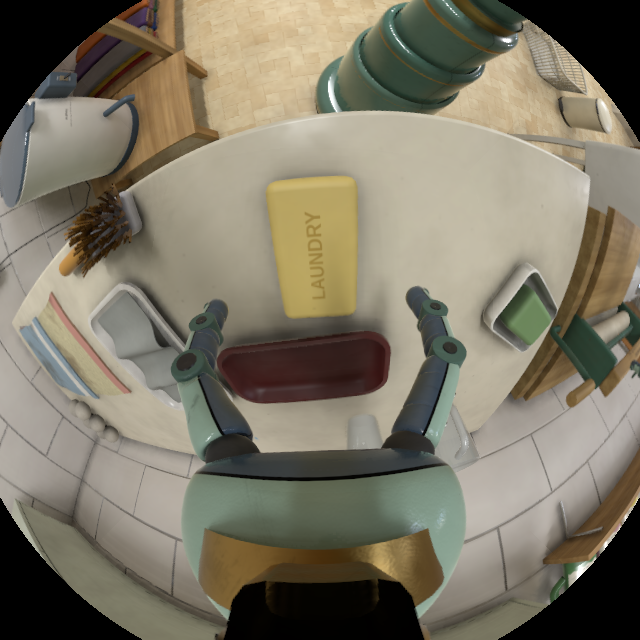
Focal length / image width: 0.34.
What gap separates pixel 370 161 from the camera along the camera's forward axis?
0.12 m

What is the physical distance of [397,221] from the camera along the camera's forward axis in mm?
145

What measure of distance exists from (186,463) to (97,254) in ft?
2.14

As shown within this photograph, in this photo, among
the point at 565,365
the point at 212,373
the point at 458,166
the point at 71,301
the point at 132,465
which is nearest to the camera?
the point at 212,373

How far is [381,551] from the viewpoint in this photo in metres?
0.01

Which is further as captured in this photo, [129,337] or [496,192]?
[129,337]

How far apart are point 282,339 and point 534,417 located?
2.525 feet

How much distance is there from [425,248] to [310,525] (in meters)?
0.18

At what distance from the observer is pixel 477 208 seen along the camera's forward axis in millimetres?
132

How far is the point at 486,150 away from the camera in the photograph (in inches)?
3.94

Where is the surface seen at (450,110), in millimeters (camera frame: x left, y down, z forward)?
(-626, -1006, 574)

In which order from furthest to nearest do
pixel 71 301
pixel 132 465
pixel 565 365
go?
1. pixel 132 465
2. pixel 565 365
3. pixel 71 301

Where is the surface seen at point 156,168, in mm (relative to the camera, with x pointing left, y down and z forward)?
(840, -778, 717)

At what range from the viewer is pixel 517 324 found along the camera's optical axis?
0.550ft

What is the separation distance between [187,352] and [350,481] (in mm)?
61

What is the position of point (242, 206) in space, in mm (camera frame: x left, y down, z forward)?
(55, -81, 136)

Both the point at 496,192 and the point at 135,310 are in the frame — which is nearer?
the point at 496,192

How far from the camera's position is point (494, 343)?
0.23m

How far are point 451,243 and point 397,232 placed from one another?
51mm

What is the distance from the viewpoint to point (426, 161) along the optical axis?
0.377 ft

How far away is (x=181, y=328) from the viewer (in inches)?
8.01

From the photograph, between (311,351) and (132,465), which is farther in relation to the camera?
(132,465)

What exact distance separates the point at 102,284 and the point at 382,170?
0.989 ft
